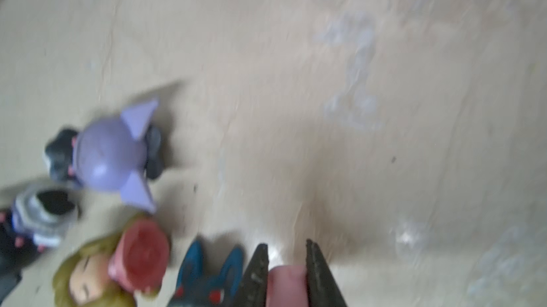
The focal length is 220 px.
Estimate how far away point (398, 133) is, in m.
0.118
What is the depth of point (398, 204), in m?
0.119
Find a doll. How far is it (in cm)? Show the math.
Pixel: (118, 266)
Endpoints: (88, 242), (135, 302)
Size in pixels = sqrt((135 - 88)^2 + (302 - 242)^2) = 76 px
Real size ≈ 3.8 cm
Depth = focal length * real size / size in pixels = 220 * 3.8 / 76 = 11.0 cm
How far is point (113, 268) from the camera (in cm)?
10.5
